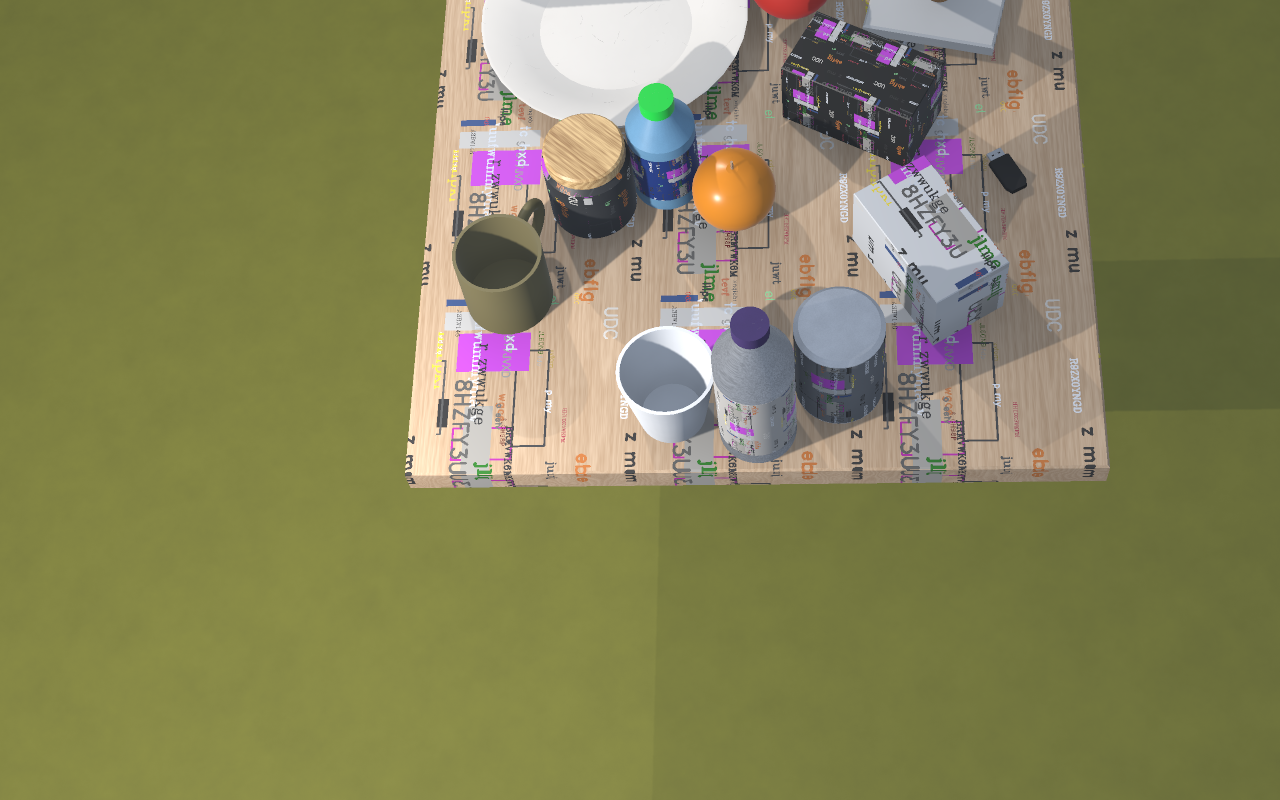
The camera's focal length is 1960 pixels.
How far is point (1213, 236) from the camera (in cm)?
252.4
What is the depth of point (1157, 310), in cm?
248.4
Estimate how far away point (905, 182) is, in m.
1.66
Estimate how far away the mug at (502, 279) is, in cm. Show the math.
Actual size ≈ 10.3 cm
Edges: (496, 214), (508, 333)
Size in the image = sqrt((508 - 496)^2 + (333 - 214)^2) = 120 px
Distance = focal length * actual size / size in the image = 1960 * 10.3 / 120 = 168.2 cm
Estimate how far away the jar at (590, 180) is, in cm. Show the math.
Actual size ≈ 11.0 cm
Edges: (575, 115), (604, 236)
Size in the image = sqrt((604 - 575)^2 + (236 - 115)^2) = 124 px
Distance = focal length * actual size / size in the image = 1960 * 11.0 / 124 = 173.9 cm
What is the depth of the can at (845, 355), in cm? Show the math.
Actual size ≈ 7.1 cm
Edges: (794, 355), (884, 355)
Size in the image = 884 - 794 = 90 px
Distance = focal length * actual size / size in the image = 1960 * 7.1 / 90 = 154.6 cm
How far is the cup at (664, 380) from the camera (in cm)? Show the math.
Actual size ≈ 9.5 cm
Edges: (664, 326), (664, 441)
Size in the image = 441 - 326 = 115 px
Distance = focal length * actual size / size in the image = 1960 * 9.5 / 115 = 161.9 cm
